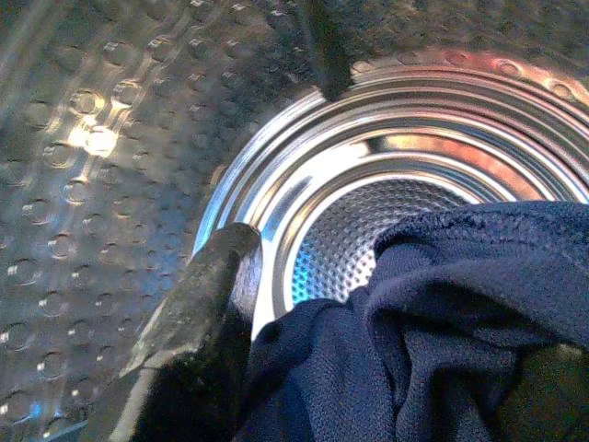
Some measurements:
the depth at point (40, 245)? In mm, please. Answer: roughly 325mm
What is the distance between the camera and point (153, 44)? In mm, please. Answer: roughly 354mm
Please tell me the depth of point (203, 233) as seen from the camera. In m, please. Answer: roughly 0.529m
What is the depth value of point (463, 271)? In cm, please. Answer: roughly 6.4cm
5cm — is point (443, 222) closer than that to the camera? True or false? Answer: false
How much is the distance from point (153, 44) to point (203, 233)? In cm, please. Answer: roughly 25.8cm
